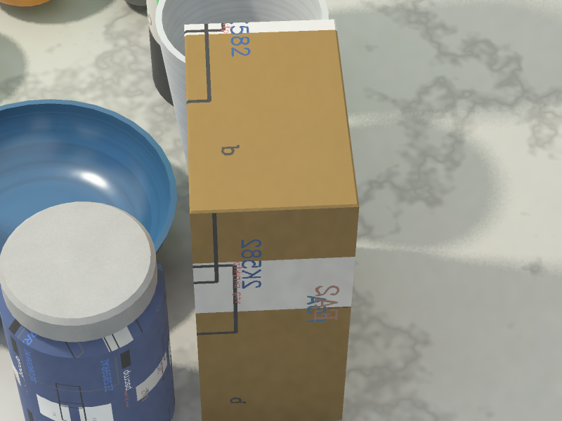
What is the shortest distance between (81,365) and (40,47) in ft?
0.956

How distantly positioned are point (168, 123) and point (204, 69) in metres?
0.191

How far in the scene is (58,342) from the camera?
571 millimetres

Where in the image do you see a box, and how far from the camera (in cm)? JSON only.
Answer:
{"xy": [270, 218], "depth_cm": 54.9}

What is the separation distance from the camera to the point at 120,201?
737mm

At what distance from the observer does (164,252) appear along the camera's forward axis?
725mm

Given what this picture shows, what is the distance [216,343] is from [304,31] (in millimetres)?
135

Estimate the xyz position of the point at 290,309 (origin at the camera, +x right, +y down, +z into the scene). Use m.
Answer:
(0.004, 0.040, 0.595)

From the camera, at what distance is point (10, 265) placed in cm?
57.4

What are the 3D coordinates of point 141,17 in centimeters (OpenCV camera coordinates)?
(-8.0, -11.0, 83.3)

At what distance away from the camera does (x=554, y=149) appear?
772mm

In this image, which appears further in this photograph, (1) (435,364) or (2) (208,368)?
(1) (435,364)

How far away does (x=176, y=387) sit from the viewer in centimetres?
67.4

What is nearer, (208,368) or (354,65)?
(208,368)

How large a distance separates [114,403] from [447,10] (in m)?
0.349

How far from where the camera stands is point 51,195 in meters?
0.742

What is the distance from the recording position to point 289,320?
23.64 inches

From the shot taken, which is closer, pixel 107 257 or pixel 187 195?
pixel 107 257
